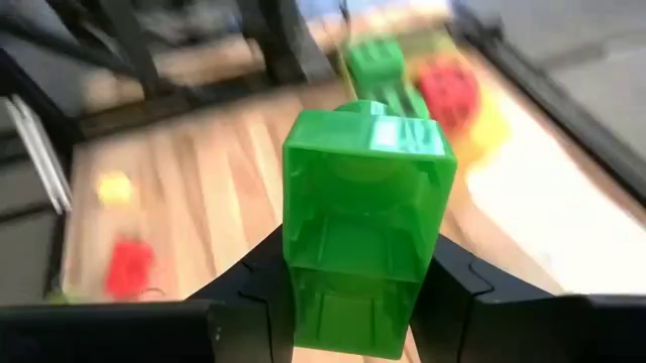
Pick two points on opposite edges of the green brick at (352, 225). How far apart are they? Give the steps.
Physical size ≈ 3.3 cm
Endpoints: (284, 216), (435, 237)
Size in pixels = √((435 - 284)² + (237 - 216)²) = 152 px
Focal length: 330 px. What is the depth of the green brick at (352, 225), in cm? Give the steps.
Distance = focal length × physical size / size in pixels = 330 × 3.3 / 152 = 7.2 cm
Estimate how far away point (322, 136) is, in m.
0.070
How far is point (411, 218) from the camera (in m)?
0.070
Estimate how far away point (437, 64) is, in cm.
49.1
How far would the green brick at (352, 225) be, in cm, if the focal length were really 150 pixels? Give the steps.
Distance = focal length × physical size / size in pixels = 150 × 3.3 / 152 = 3.3 cm
